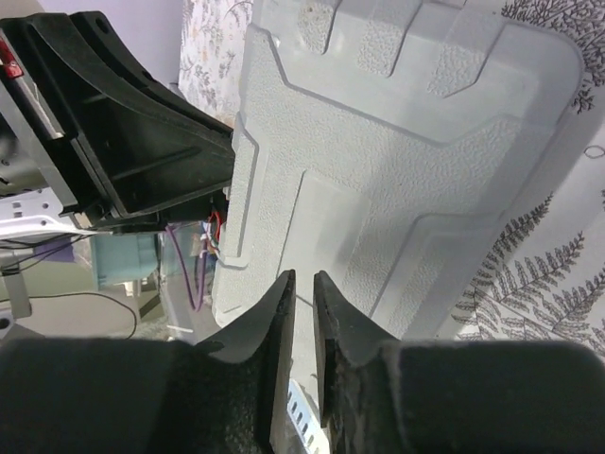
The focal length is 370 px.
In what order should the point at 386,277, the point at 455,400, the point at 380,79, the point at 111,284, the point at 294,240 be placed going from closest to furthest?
1. the point at 455,400
2. the point at 380,79
3. the point at 386,277
4. the point at 294,240
5. the point at 111,284

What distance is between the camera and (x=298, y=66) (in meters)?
0.139

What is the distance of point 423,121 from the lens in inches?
4.78

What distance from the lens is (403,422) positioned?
32 millimetres

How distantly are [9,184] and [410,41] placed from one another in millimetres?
218

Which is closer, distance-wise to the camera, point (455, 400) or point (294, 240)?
point (455, 400)

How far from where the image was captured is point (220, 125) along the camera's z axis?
0.673ft

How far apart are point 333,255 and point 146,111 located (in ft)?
0.381

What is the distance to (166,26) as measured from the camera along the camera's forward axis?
0.587 meters

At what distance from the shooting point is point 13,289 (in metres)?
0.754

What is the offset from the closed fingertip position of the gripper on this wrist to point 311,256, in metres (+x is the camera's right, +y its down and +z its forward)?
(0.003, -0.007, 0.015)

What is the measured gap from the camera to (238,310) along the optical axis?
0.216m

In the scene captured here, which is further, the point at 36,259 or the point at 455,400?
the point at 36,259

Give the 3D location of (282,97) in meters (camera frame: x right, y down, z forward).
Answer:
(-0.010, -0.054, 0.149)

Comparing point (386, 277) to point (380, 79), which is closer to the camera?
point (380, 79)

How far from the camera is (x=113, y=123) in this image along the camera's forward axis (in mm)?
188

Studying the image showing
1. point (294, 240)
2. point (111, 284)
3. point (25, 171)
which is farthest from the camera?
point (111, 284)

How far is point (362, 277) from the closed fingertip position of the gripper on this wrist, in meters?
0.024

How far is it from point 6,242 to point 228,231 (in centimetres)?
69.0

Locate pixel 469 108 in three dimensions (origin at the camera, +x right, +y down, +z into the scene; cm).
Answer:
(5.1, -3.9, 11.5)

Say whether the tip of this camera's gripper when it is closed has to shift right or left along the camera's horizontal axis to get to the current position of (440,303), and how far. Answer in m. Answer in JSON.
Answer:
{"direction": "right", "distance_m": 0.054}

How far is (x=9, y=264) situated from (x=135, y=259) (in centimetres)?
25.3

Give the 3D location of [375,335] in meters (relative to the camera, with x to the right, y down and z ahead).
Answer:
(0.015, 0.023, 0.081)

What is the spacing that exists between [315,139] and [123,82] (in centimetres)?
10.8

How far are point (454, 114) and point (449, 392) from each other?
106 millimetres

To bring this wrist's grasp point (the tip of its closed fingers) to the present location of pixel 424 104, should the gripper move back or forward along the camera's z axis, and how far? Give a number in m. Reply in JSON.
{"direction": "back", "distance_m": 0.030}

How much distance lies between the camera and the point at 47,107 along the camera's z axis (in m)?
0.166
